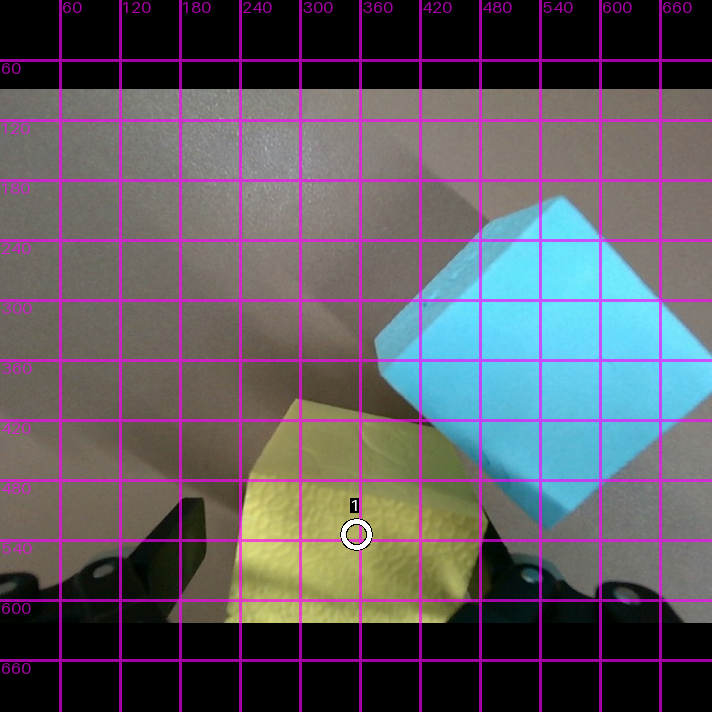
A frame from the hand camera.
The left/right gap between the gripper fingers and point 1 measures 1.0 cm right.
